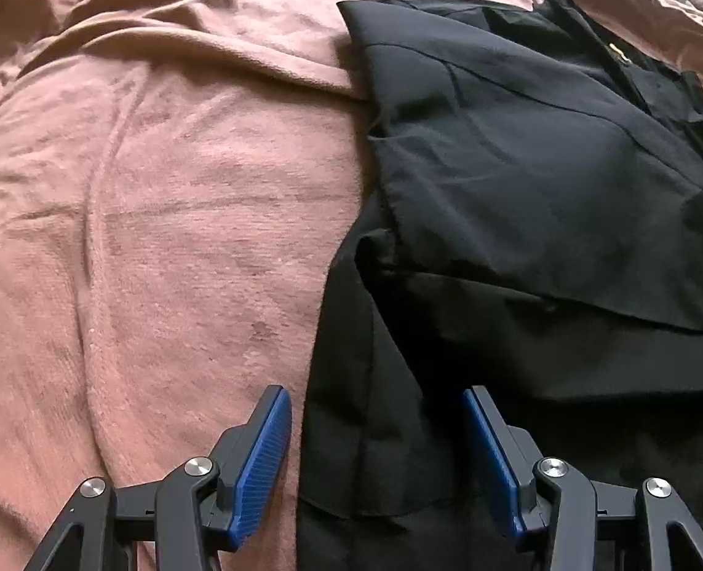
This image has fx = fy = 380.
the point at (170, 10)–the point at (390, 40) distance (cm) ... 19
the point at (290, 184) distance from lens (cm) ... 16
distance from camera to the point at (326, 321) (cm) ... 11
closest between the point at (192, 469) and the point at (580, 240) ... point at (192, 469)
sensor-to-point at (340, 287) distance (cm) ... 12
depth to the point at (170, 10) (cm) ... 22
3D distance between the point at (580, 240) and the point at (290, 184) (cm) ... 12
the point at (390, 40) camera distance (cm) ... 18
